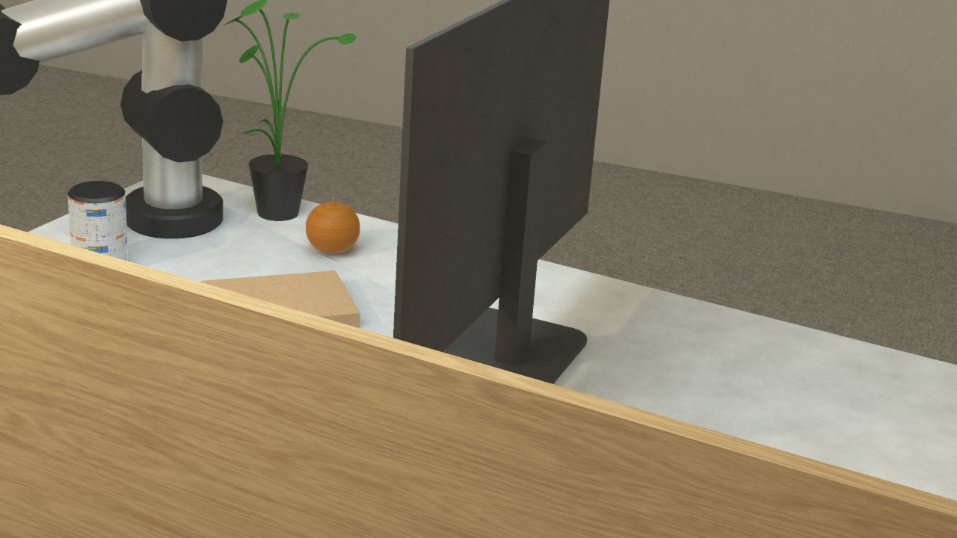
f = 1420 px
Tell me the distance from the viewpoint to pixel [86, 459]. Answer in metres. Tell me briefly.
Approximately 1.29 m.
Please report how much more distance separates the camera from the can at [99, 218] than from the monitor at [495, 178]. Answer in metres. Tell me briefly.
The can at [99, 218] is farther by 0.27 m.
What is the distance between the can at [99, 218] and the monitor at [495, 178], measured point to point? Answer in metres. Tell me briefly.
It comes to 0.58 m.
